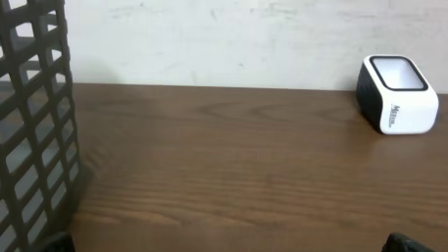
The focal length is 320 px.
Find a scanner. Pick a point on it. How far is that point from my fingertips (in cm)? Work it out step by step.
Where the fingertips would meet: pixel (224, 250), depth ≈ 9.5 cm
Scanner: pixel (398, 95), depth ≈ 45.8 cm
Ahead = object depth - fingertip depth = 45.8 - 9.5 = 36.3 cm
Right of the fingertips ≈ 24.8 cm
Down from the fingertips ≈ -9.5 cm
Straight-line distance = sqrt(ahead^2 + right^2 + down^2) = sqrt(36.3^2 + 24.8^2 + (-9.5)^2) = 45.0 cm
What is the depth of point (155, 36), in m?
0.575
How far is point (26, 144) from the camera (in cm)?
23.9
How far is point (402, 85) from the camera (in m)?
0.481
